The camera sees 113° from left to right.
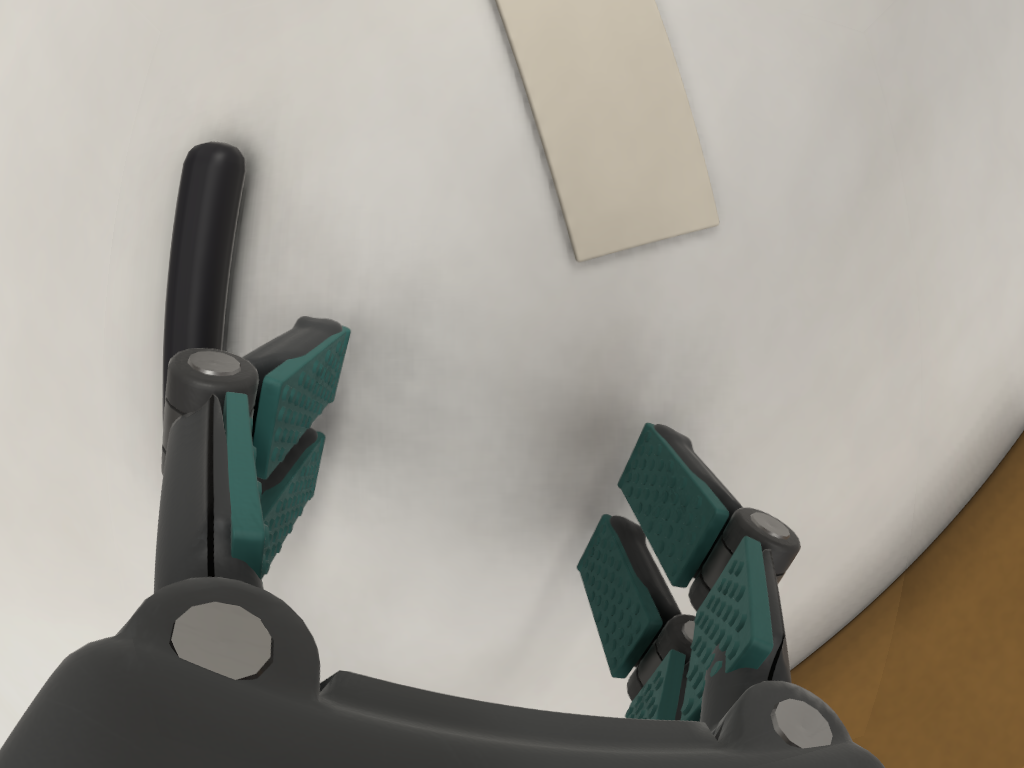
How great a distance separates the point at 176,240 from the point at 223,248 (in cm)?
1.4

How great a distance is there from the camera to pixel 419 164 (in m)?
0.130

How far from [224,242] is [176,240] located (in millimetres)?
14

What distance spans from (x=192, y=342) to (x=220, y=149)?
0.053m

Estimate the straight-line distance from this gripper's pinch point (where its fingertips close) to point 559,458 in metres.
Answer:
0.041

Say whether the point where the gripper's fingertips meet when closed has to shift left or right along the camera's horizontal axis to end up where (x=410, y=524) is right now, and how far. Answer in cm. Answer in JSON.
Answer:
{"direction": "left", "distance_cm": 2.4}

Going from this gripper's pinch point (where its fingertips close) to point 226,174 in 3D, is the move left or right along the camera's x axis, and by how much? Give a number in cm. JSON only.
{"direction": "left", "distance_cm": 6.5}

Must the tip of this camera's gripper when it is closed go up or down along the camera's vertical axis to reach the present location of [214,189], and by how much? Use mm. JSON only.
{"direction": "up", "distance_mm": 75}

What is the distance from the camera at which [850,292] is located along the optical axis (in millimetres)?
147

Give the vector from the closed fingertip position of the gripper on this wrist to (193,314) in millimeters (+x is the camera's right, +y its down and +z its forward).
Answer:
(-77, -43, -4)

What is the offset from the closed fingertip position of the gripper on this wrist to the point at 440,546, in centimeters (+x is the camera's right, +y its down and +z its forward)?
(-1.4, 3.0, 4.1)

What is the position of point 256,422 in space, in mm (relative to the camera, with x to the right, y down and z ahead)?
(-45, 7, 83)

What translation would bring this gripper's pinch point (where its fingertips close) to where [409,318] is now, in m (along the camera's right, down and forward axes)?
(-0.019, -0.043, 0.016)

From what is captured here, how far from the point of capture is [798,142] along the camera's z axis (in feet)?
0.431

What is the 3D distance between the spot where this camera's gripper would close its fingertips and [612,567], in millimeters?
43

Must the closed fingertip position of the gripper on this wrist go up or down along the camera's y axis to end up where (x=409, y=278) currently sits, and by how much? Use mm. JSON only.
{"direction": "up", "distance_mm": 53}

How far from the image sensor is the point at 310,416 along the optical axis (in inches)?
4.29

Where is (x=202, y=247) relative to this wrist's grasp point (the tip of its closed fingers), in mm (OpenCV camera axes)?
(-72, -60, -9)

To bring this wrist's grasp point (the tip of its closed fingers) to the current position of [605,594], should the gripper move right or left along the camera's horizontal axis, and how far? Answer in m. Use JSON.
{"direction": "right", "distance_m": 0.034}

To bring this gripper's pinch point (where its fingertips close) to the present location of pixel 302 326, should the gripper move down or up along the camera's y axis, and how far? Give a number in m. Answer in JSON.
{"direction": "up", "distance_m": 0.038}
